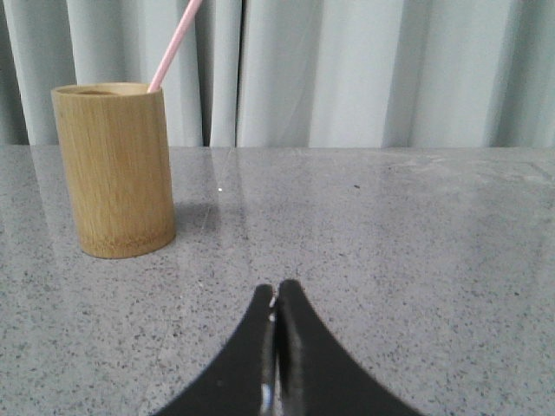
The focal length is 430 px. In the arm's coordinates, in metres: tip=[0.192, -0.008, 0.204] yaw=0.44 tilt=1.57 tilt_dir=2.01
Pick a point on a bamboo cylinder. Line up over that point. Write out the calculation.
Bamboo cylinder: at (114, 168)
Where the gripper would land: below the image
Error right in the image ≈ -0.123 m
Error up in the image ≈ 0.202 m
Image right, in the arm's axes = (cos(yaw), sin(yaw)) = (cos(0.44), sin(0.44)) = (0.905, 0.426)
Image up, in the arm's axes = (-sin(yaw), cos(yaw)) = (-0.426, 0.905)
Move = error right × image right + error up × image up = -0.123 × (0.905, 0.426) + 0.202 × (-0.426, 0.905) = (-0.197, 0.130) m
New position = tip + move = (0.192, -0.008) + (-0.197, 0.130) = (-0.005, 0.122) m
Distance to move = √((-0.197)² + 0.130²) = 0.236 m
Already lined up (within 0.02 m)? 0.236 ≥ 0.02, so no
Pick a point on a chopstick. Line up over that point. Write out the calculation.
Chopstick: at (175, 40)
Where the gripper would land: below the image
Error right in the image ≈ -0.079 m
Error up in the image ≈ 0.255 m
Image right, in the arm's axes = (cos(yaw), sin(yaw)) = (cos(0.44), sin(0.44)) = (0.905, 0.426)
Image up, in the arm's axes = (-sin(yaw), cos(yaw)) = (-0.426, 0.905)
Move = error right × image right + error up × image up = -0.079 × (0.905, 0.426) + 0.255 × (-0.426, 0.905) = (-0.180, 0.197) m
New position = tip + move = (0.192, -0.008) + (-0.180, 0.197) = (0.012, 0.189) m
Distance to move = √((-0.180)² + 0.197²) = 0.267 m
Already lined up (within 0.02 m)? 0.267 ≥ 0.02, so no
